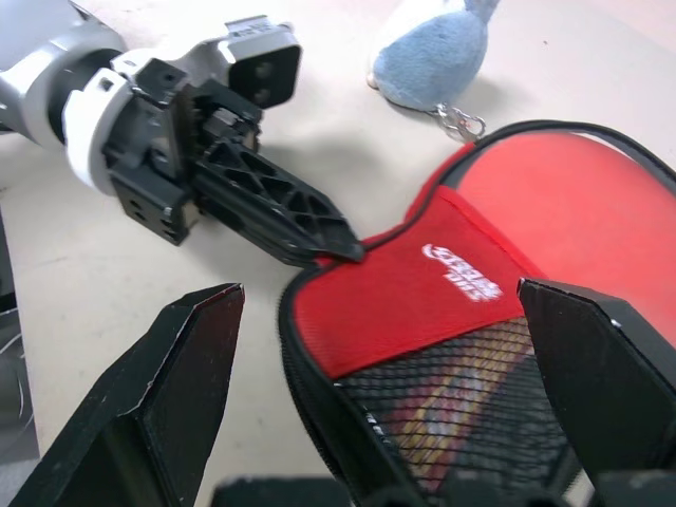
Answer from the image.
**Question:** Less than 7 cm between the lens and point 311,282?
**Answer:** no

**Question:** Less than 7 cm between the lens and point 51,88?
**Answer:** no

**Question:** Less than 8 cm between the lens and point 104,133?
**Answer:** no

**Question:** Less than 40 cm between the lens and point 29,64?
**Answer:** yes

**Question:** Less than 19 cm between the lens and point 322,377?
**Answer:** yes

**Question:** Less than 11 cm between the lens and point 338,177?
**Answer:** no

